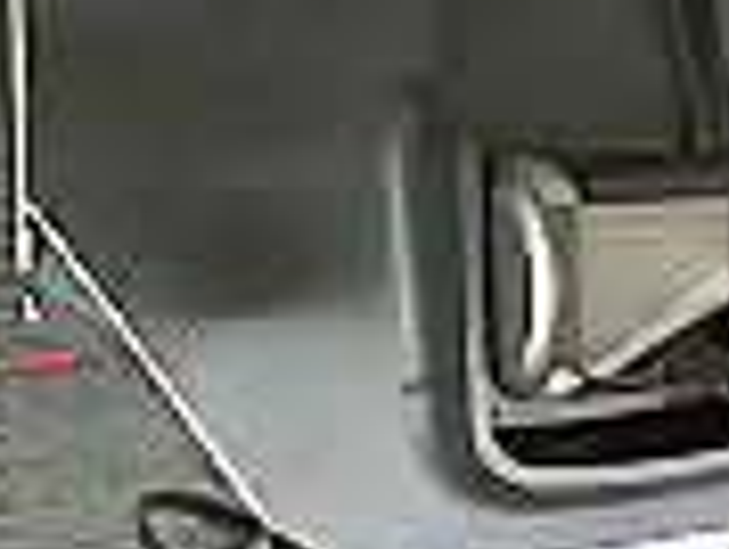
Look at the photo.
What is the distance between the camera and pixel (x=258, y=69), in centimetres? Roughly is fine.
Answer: Approx. 41 centimetres.
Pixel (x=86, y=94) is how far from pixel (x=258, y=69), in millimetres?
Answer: Approx. 92 millimetres.
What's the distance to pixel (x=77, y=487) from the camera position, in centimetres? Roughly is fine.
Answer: Approx. 68 centimetres.
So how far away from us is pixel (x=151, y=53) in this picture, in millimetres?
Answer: Approx. 393 millimetres.
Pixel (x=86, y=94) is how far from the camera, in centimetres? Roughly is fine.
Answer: Approx. 38 centimetres.
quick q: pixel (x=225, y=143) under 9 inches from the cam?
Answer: No.
